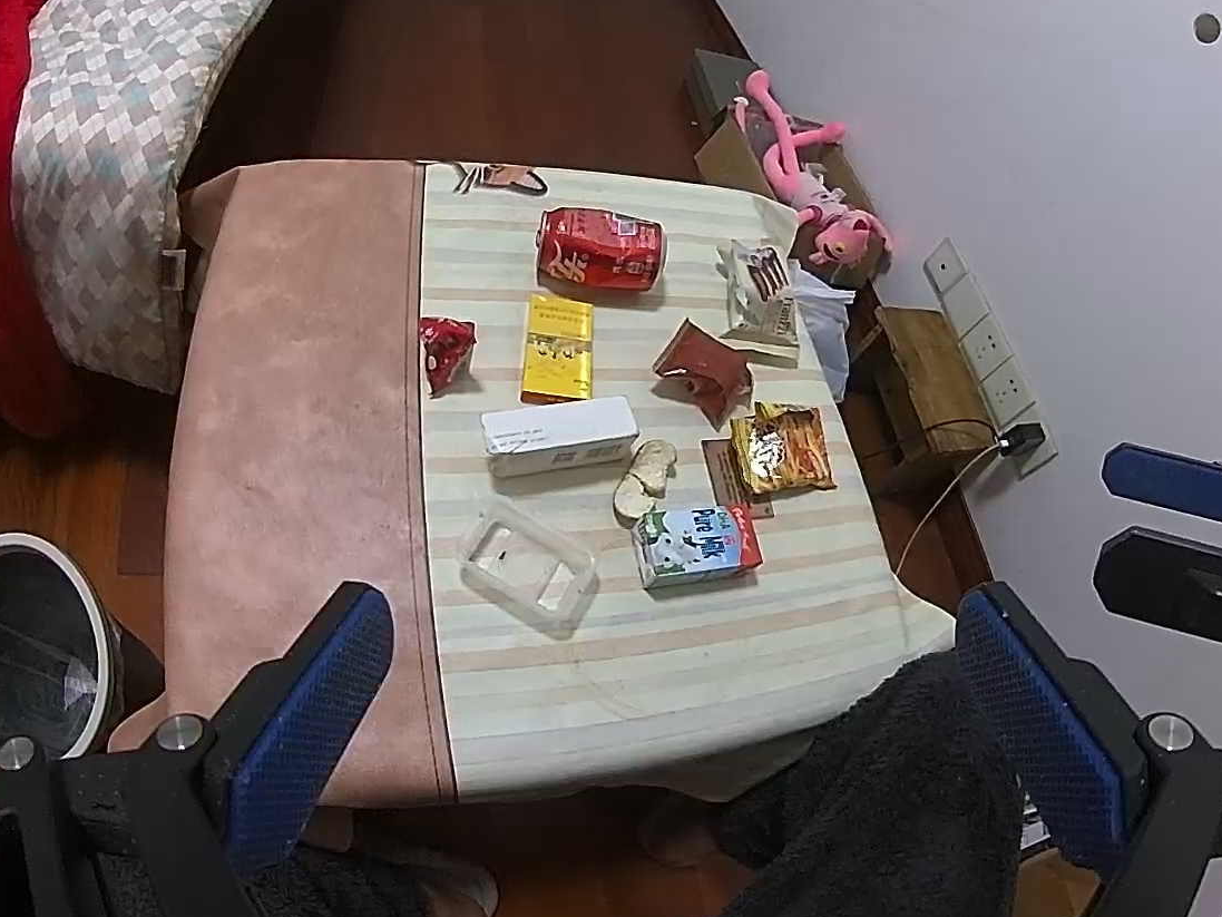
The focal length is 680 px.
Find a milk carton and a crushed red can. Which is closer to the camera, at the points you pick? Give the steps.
Milk carton: at (697, 546), depth ~ 48.5 cm
Crushed red can: at (600, 247), depth ~ 58.3 cm
Depths: 48.5 < 58.3
Answer: milk carton
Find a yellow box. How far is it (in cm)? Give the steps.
Location: (558, 348)
Edges: (523, 349), (591, 350)
Apparent size = sqrt((591 - 523)**2 + (350 - 349)**2) = 68 px
True size ~ 5.7 cm
Distance = focal length * true size / apparent size = 680 * 5.7 / 68 = 57.0 cm
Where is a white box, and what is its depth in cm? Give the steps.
Location: (558, 437)
Edges: (485, 447), (637, 425)
Apparent size = sqrt((637 - 485)**2 + (447 - 425)**2) = 154 px
True size ~ 11.4 cm
Distance = focal length * true size / apparent size = 680 * 11.4 / 154 = 50.3 cm
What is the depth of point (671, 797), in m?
0.724
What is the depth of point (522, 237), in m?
0.633
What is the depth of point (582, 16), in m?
1.772
